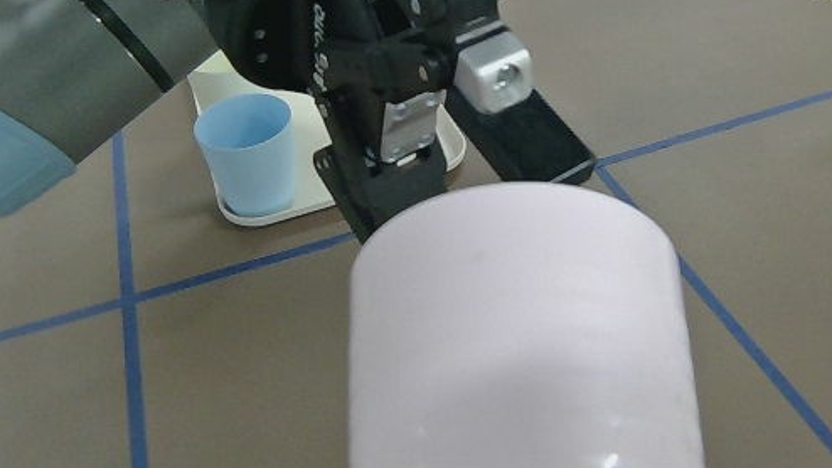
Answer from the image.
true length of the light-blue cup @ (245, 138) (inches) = 4.0
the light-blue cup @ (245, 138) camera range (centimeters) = 66.8
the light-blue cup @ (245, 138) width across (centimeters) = 7.0
